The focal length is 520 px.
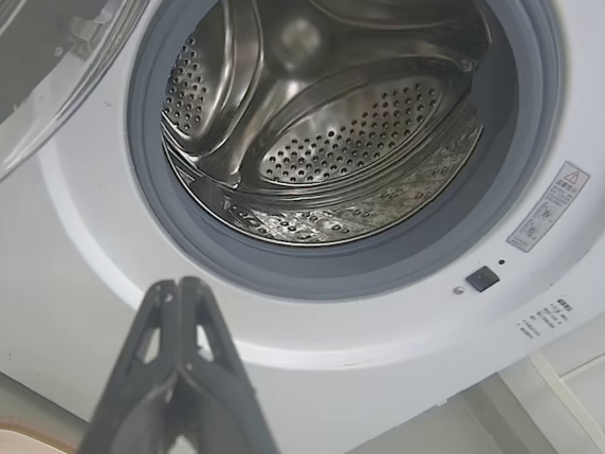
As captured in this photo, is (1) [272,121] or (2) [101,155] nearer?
(2) [101,155]

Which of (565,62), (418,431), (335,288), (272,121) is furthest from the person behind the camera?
(418,431)

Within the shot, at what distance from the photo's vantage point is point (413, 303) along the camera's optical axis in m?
0.548

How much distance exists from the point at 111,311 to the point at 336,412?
0.281m

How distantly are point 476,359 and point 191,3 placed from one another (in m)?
0.434

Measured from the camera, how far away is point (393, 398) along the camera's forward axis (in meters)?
0.587

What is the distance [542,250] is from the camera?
20.51 inches

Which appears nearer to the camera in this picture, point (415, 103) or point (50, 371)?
point (50, 371)

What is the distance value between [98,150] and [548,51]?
36.3 centimetres

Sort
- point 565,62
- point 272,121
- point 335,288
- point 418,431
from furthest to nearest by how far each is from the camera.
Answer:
point 418,431 → point 272,121 → point 335,288 → point 565,62

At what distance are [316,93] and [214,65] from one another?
0.163 m

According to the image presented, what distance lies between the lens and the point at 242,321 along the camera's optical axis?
0.543 m

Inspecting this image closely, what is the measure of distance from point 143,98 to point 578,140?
355 millimetres

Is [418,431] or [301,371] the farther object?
[418,431]

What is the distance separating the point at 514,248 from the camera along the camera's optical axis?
0.521 m

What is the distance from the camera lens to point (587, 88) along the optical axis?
0.448 meters

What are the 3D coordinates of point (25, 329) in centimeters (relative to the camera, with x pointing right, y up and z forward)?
(-30.4, -11.3, 52.0)

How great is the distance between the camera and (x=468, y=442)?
1.551m

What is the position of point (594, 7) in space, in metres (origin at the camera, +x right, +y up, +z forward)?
(0.204, 0.154, 0.419)

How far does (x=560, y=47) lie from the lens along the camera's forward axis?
435mm

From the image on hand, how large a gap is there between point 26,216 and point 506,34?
16.64 inches

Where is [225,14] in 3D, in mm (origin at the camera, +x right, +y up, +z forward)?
(-109, 301, 743)

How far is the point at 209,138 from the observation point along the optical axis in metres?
0.843
